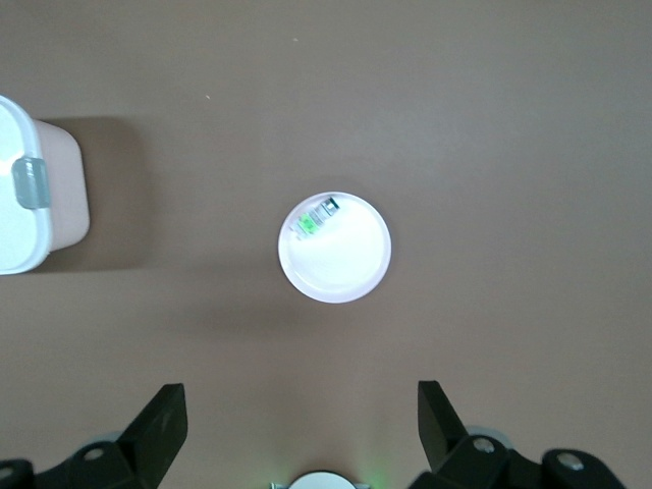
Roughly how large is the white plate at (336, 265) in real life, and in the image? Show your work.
Physical size ≈ 18.6 cm
Edge pixels: (295, 208), (374, 287)
Size in the image = √((374 - 295)² + (287 - 208)²) = 112 px
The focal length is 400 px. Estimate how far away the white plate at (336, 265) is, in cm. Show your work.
Distance = focal length × physical size / size in the image = 400 × 18.6 / 112 = 66.4 cm
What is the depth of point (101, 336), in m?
0.700
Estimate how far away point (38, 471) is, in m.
0.740
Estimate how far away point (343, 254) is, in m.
0.666
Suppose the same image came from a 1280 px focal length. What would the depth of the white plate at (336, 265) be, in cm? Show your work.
Distance = focal length × physical size / size in the image = 1280 × 18.6 / 112 = 212.6 cm
